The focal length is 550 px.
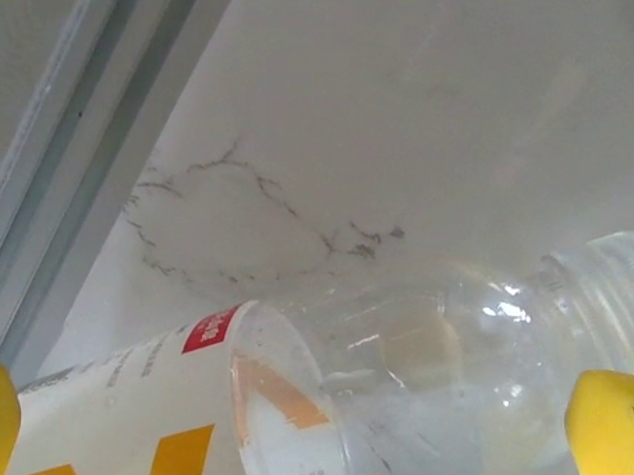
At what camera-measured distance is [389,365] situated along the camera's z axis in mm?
158

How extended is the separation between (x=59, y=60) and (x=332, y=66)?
9.6 centimetres

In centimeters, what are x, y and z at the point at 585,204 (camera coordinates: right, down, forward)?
(6.9, -0.9, 14.3)

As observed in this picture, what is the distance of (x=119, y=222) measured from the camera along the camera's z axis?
0.170 m

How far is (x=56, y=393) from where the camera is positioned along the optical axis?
0.412 feet

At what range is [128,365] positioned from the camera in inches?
4.89

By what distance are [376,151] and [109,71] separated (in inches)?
3.57

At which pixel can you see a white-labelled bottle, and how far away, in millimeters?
[165, 453], 106 millimeters

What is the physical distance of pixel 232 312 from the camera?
0.421 ft

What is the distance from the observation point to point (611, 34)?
0.452 ft

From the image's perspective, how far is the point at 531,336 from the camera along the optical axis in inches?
5.90

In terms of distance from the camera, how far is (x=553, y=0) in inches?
5.48

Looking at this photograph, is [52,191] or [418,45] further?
[52,191]

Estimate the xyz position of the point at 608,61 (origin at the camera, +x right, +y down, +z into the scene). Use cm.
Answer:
(7.3, -4.4, 13.8)

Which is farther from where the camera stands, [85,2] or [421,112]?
[85,2]

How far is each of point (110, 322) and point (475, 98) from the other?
0.130 meters

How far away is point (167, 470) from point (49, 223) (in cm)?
11.1
